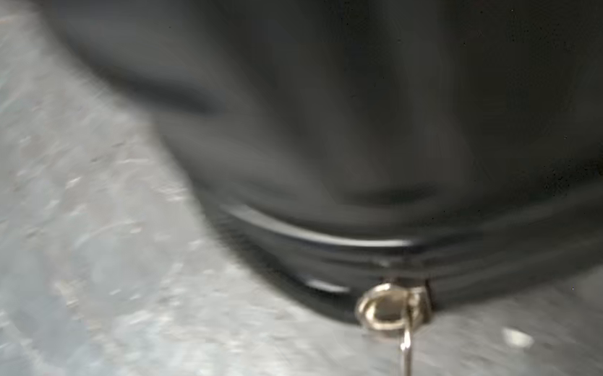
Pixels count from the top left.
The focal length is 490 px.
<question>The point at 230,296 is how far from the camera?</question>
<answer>0.221 m</answer>
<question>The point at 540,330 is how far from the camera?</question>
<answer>0.170 m</answer>
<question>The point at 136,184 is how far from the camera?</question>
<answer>0.259 m</answer>
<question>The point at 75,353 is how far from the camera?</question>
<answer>0.239 m</answer>
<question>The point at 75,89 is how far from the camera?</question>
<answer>0.295 m</answer>
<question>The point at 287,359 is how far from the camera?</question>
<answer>0.203 m</answer>
